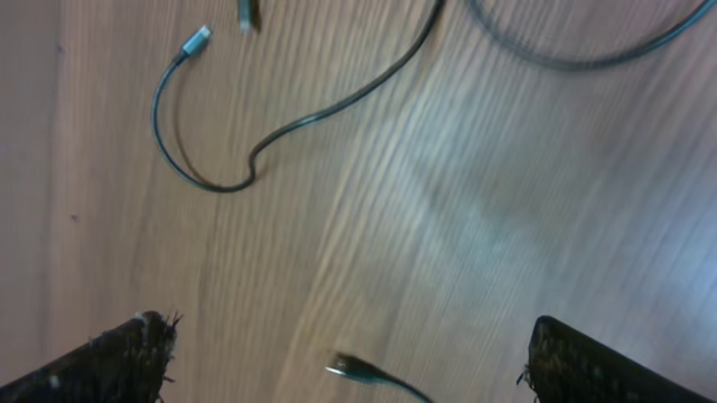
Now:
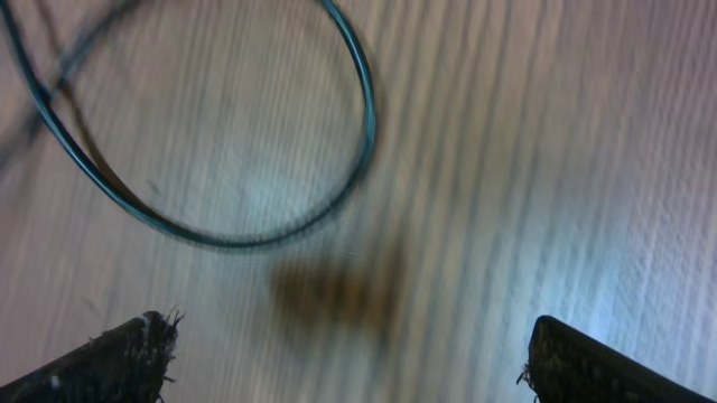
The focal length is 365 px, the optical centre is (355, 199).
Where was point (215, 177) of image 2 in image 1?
[563, 14]
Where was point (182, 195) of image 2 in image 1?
[533, 27]
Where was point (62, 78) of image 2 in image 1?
out of view
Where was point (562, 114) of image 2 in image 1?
out of view
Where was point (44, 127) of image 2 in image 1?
out of view
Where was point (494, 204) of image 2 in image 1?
out of view
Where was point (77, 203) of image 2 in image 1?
[452, 31]
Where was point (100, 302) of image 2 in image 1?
[457, 100]
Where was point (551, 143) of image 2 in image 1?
out of view
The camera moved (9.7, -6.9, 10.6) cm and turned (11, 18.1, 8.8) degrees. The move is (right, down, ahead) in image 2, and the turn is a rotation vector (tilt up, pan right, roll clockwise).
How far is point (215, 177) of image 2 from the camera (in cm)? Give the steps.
Same point in image 1: (563, 14)
Lens distortion: small
With the camera's turn undone = (563, 14) rotated by (-11, -18.1, -8.8) degrees = (401, 93)
Disparity in x = 401 - 215 = 186 px
Pixels from centre = 401 - 355 = 46 px
Depth = (focal length * move right - pixels from centre * move ahead) / disparity = (365 * 9.7 - 46 * 10.6) / 186 = (3540.5 - 487.6) / 186 = 3052.9 / 186 = 16.4 cm
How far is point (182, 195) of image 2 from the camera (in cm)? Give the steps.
Same point in image 1: (533, 27)
Lens distortion: small
With the camera's turn undone = (533, 27) rotated by (-11, -18.1, -8.8) degrees = (380, 104)
Disparity in x = 380 - 182 = 198 px
Pixels from centre = 380 - 355 = 25 px
Depth = (focal length * move right - pixels from centre * move ahead) / disparity = (365 * 9.7 - 25 * 10.6) / 198 = (3540.5 - 265) / 198 = 3275.5 / 198 = 16.5 cm
